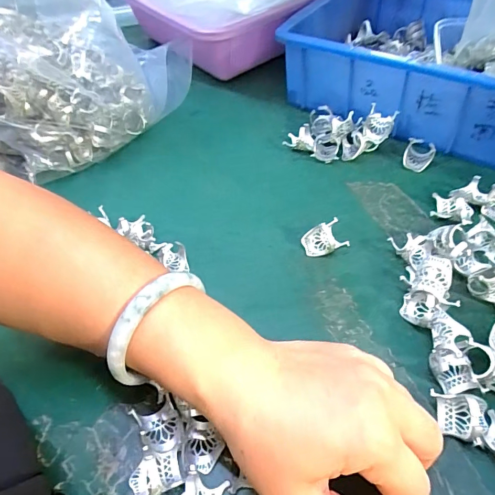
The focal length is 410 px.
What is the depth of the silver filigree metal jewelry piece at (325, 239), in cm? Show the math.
Opposite edges: (309, 257), (347, 240)
Actual span ≈ 3.4 cm
Span in the image = sqrt((347 - 309)^2 + (257 - 240)^2) = 42 px
Distance from the camera = focal length * actual span / span in the image = 410 * 3.4 / 42 = 33.2 cm
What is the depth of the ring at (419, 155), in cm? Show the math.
Opposite edges: (423, 140), (411, 171)
Actual span ≈ 3.2 cm
Span in the image = sqrt((423 - 411)^2 + (171 - 140)^2) = 33 px
Distance from the camera = focal length * actual span / span in the image = 410 * 3.2 / 33 = 39.8 cm
